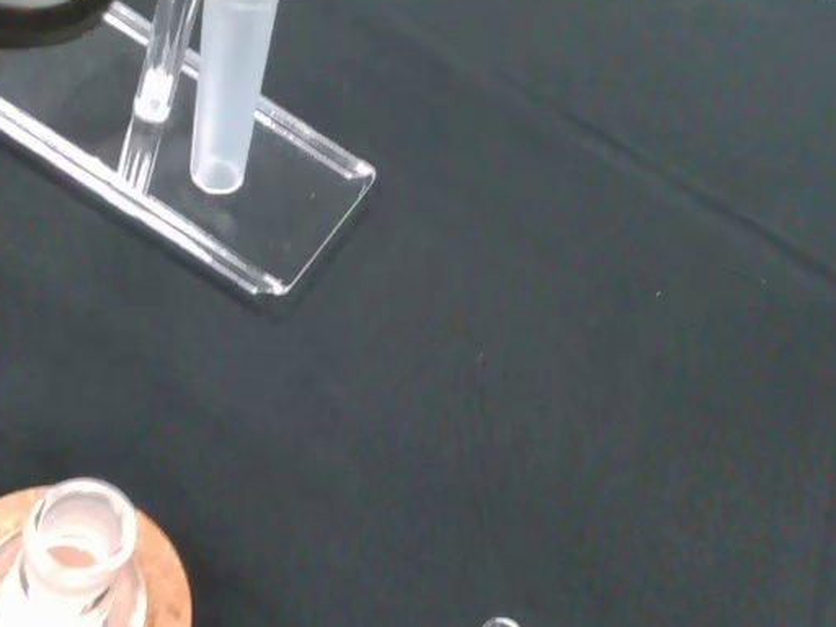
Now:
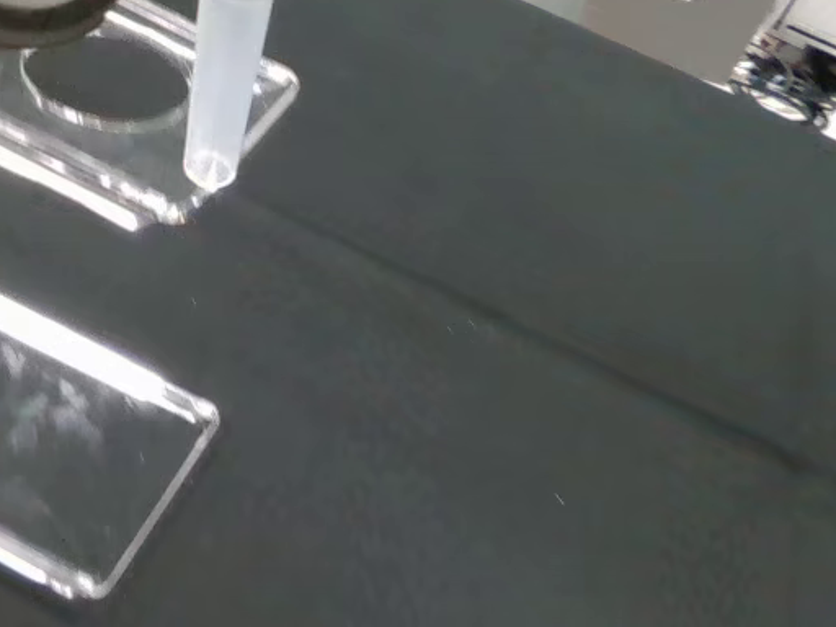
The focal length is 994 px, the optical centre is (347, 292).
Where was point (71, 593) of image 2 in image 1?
[256, 288]
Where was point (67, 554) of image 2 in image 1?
[254, 259]
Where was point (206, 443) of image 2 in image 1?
[364, 194]
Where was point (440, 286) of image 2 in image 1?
[561, 105]
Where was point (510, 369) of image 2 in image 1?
[621, 183]
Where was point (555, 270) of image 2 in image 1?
[663, 109]
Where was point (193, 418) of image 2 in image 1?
[352, 174]
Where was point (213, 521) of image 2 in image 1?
[371, 257]
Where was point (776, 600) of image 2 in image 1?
out of view
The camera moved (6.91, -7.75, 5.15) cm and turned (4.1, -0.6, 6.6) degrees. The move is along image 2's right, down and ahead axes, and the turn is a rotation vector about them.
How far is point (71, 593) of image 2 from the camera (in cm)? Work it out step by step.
In image 1: (256, 288)
Lens distortion: small
Corrected for the turn = (256, 288) rotated by (-4.1, 0.6, -6.6) degrees = (270, 369)
Shift in y = 369 - 593 = -224 px
Pixels from centre = 369 - 292 = 77 px
Depth = (focal length · move down - pixels from centre · move ahead) / shift = (994 · (-7.75) - 77 · 5.15) / (-224) = (-7703.5 - 396.55) / (-224) = -8100.05 / (-224) = 36.2 cm
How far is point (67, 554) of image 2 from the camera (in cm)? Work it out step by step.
In image 1: (254, 259)
Lens distortion: small
Corrected for the turn = (254, 259) rotated by (-4.1, 0.6, -6.6) degrees = (265, 340)
Shift in y = 340 - 554 = -214 px
Pixels from centre = 340 - 292 = 48 px
Depth = (focal length · move down - pixels from centre · move ahead) / shift = (994 · (-7.75) - 48 · 5.15) / (-214) = (-7703.5 - 247.2) / (-214) = -7950.7 / (-214) = 37.2 cm
